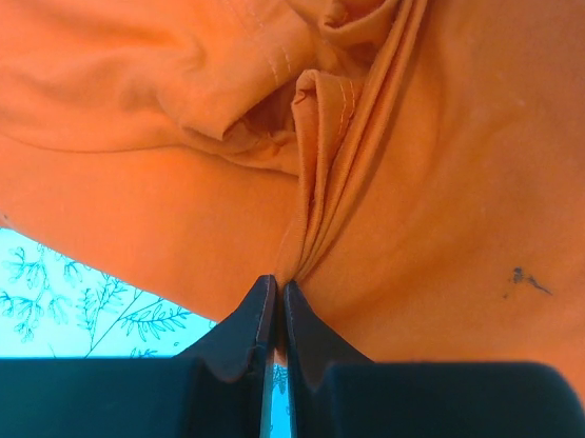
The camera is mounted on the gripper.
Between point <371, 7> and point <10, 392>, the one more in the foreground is point <10, 392>.
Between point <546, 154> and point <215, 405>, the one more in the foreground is point <215, 405>.
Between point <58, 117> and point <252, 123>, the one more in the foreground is point <252, 123>.
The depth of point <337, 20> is 14.7 cm.
